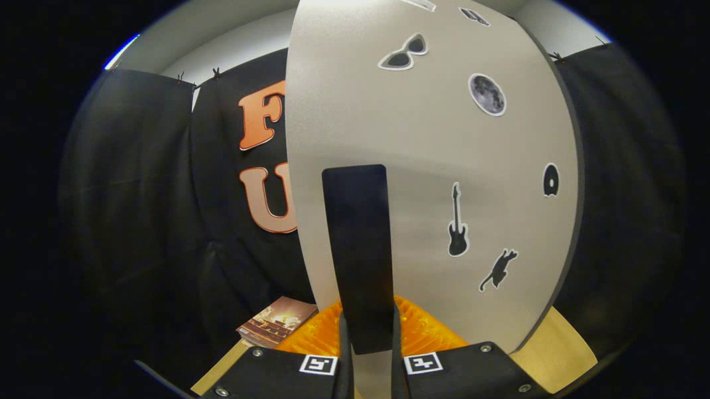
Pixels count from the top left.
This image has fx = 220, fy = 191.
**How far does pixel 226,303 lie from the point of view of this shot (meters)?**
roughly 0.856 m

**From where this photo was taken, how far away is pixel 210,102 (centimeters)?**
roughly 86.2 cm

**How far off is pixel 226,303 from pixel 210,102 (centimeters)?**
roughly 121.7 cm

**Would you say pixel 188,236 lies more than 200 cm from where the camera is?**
nope

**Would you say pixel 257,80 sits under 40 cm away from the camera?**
nope

